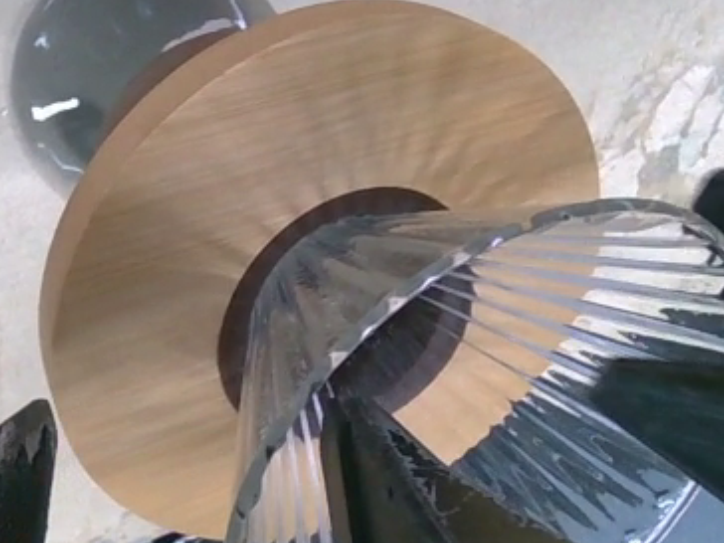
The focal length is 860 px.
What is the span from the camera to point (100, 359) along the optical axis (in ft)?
0.482

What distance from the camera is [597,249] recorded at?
16.6 centimetres

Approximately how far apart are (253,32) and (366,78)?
21 mm

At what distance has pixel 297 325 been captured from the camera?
0.130 m

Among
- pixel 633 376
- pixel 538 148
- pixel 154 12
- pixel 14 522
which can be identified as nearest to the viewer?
pixel 14 522

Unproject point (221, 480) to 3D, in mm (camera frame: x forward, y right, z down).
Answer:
(177, -30, 44)

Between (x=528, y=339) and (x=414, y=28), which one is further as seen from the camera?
(x=528, y=339)

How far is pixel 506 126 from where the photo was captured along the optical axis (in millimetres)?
166

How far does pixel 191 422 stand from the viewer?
16.5cm

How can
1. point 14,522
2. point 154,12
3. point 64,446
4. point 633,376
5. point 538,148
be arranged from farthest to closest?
point 64,446 → point 154,12 → point 538,148 → point 633,376 → point 14,522

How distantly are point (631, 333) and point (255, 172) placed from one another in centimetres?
8.0

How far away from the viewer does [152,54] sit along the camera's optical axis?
0.270m

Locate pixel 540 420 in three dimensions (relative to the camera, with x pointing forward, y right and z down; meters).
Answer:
(0.197, 0.039, 0.033)

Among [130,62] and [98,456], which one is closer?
[98,456]

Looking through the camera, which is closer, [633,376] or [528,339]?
[633,376]

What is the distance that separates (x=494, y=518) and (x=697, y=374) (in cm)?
5.2

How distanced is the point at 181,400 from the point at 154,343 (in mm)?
15

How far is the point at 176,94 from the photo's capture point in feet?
0.442

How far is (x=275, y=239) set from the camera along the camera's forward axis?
0.152 m

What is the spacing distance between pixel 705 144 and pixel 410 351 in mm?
293

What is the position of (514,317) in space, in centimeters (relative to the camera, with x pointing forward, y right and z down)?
(18.6, 3.1, 1.0)

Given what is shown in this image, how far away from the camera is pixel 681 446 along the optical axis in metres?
0.140

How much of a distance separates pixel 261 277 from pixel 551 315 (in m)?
0.064
